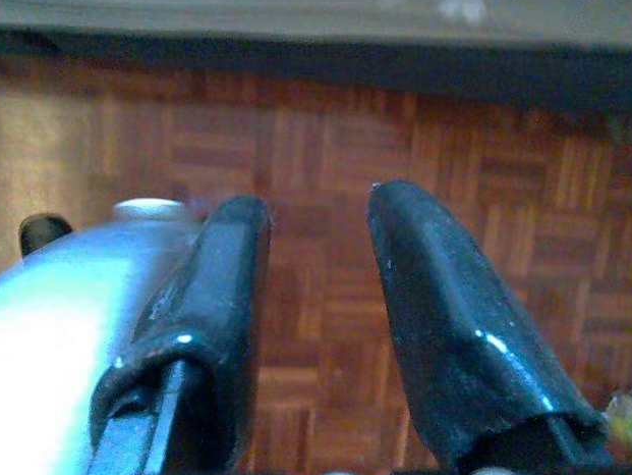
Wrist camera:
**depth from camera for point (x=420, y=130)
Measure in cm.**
roughly 69.5 centimeters

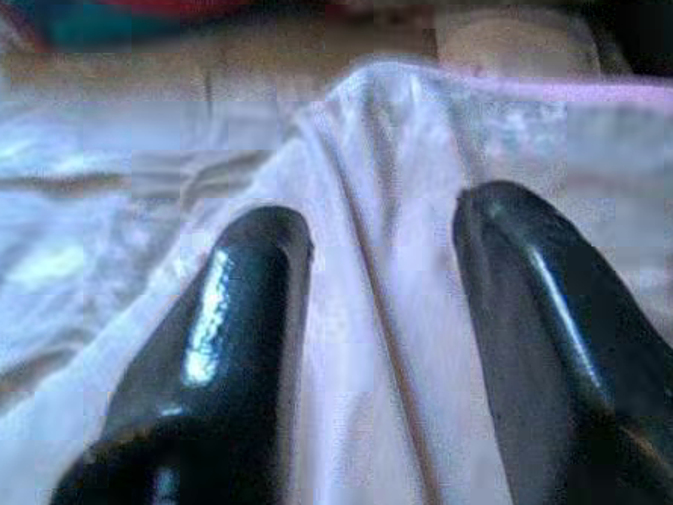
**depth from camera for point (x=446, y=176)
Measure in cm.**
roughly 41.7 centimeters

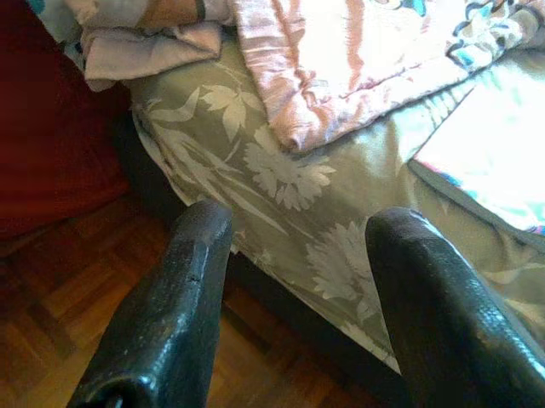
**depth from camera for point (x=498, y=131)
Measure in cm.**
roughly 39.7 centimeters

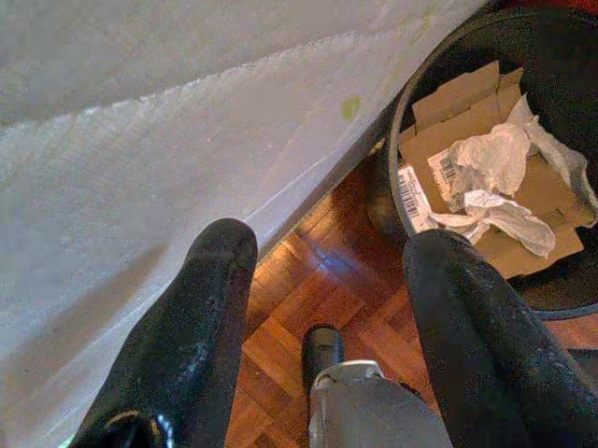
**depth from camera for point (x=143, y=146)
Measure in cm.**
roughly 9.1 centimeters

